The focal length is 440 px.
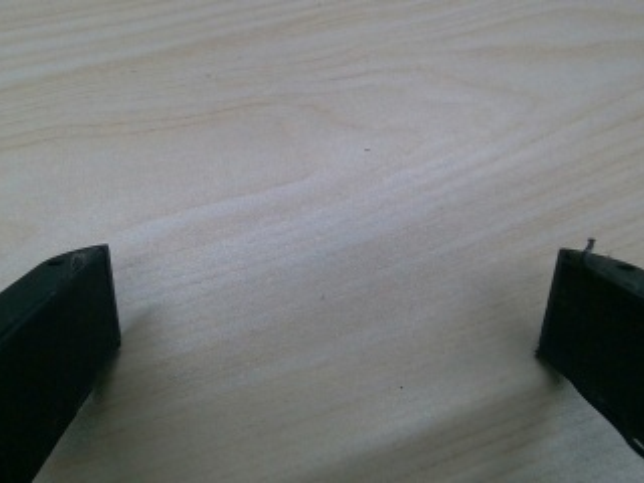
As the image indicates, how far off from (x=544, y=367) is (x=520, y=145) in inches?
2.40

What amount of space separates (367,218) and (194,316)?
4.9 centimetres

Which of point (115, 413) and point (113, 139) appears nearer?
point (115, 413)

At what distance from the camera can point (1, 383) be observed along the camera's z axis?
54 millimetres

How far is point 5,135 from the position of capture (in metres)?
0.12

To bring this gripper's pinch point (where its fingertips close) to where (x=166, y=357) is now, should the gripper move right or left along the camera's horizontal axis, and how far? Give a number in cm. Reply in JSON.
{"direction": "left", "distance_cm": 3.6}

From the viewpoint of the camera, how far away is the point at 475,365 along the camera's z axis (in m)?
0.10

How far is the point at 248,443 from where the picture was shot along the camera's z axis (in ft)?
0.29

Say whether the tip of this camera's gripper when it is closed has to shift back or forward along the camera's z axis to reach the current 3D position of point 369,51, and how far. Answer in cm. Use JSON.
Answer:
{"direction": "forward", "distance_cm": 2.7}

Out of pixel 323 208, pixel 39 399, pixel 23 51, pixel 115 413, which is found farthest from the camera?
pixel 23 51

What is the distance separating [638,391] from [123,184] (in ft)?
0.39

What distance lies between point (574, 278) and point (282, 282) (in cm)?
6.0

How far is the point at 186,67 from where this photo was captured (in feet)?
0.44

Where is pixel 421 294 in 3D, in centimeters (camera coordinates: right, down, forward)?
(2.3, 1.3, 10.6)

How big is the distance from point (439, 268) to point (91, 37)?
0.433 feet

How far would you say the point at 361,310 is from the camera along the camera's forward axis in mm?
103

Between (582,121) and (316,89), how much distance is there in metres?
0.08

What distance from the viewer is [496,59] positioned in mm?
142

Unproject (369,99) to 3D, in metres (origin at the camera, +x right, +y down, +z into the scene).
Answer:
(0.014, -0.042, 0.132)

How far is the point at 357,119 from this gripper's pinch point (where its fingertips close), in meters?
0.05

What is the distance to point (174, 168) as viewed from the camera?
0.12 m

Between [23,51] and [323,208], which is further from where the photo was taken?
[23,51]

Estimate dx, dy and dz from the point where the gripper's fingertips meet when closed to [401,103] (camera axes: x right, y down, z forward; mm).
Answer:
(22, -48, 18)

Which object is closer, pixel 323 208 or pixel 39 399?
pixel 39 399

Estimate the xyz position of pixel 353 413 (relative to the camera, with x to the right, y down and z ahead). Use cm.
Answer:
(0.7, 3.7, 9.4)

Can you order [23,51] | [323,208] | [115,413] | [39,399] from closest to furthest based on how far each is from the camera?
[39,399] < [115,413] < [323,208] < [23,51]

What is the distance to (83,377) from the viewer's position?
2.87 inches
